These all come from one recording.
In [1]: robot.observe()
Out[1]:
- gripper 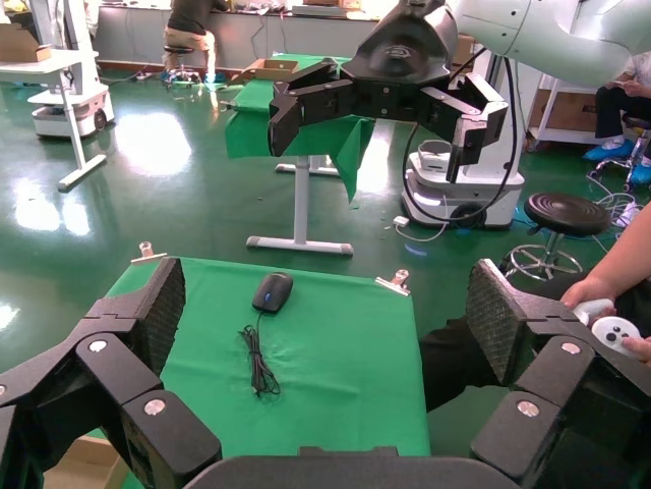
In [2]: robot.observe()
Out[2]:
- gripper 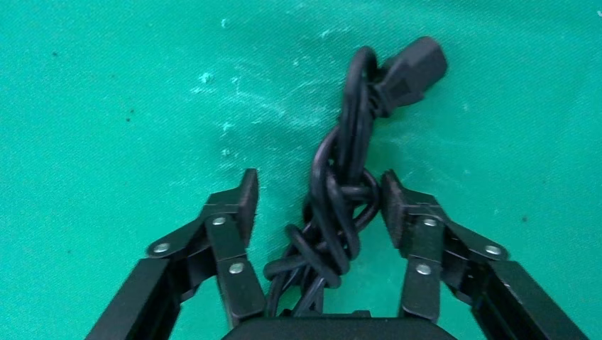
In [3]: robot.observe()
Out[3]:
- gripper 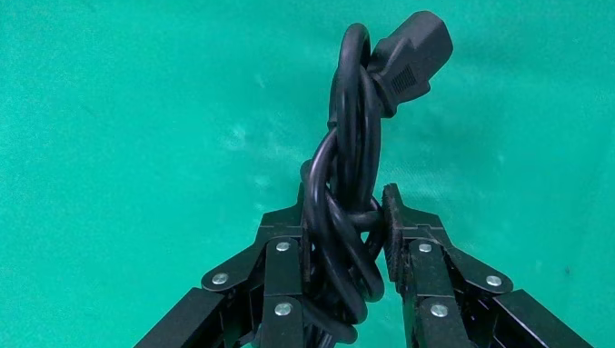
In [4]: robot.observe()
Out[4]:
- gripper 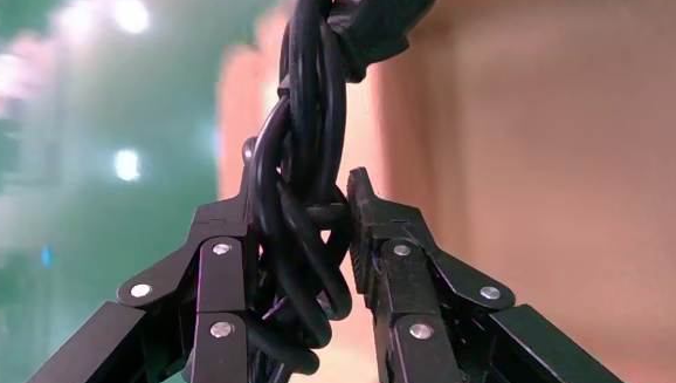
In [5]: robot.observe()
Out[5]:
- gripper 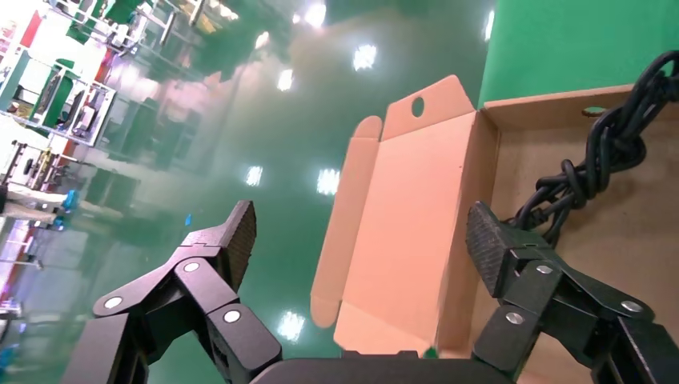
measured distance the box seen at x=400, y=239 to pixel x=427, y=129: 13 centimeters
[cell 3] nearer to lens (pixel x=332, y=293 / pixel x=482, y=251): pixel x=332, y=293
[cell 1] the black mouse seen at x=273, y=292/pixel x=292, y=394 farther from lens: the black mouse seen at x=273, y=292
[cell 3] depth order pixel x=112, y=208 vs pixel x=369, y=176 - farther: pixel x=112, y=208
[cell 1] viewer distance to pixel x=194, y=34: 443 centimeters
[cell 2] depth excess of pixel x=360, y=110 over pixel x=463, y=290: 3 centimeters
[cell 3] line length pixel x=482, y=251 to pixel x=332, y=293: 11 centimeters
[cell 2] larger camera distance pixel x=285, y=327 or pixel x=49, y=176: pixel x=49, y=176
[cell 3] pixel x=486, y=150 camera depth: 21 centimeters
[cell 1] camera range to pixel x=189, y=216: 260 centimeters
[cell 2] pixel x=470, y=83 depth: 16 centimeters
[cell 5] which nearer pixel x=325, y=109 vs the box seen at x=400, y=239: the box seen at x=400, y=239
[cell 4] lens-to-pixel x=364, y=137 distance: 35 centimeters
